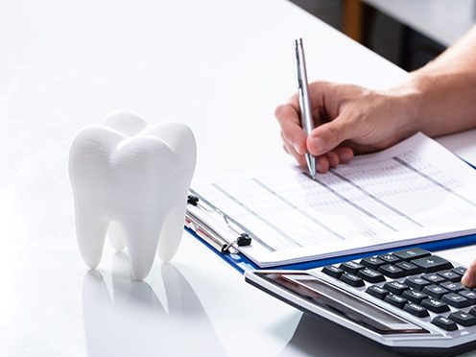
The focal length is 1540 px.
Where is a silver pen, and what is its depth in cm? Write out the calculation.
Position in the image: (304, 100)
Edges: (297, 38), (313, 178)
Span in the image = √((313 - 297)² + (178 - 38)²) = 141 px
Actual span ≈ 13.1 cm
Distance = focal length · actual span / span in the image = 1540 · 13.1 / 141 = 143.1 cm
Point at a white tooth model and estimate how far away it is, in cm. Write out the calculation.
Position in the image: (130, 187)
Edges: (132, 275), (136, 116)
Span in the image = √((136 - 132)² + (275 - 116)²) = 159 px
Actual span ≈ 11.9 cm
Distance = focal length · actual span / span in the image = 1540 · 11.9 / 159 = 115.3 cm
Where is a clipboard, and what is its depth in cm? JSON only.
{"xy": [239, 235], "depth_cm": 123.7}
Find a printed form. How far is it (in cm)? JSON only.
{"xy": [362, 205], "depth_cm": 132.6}
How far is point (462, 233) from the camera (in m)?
1.285
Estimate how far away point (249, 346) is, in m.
1.110
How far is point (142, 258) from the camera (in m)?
1.165
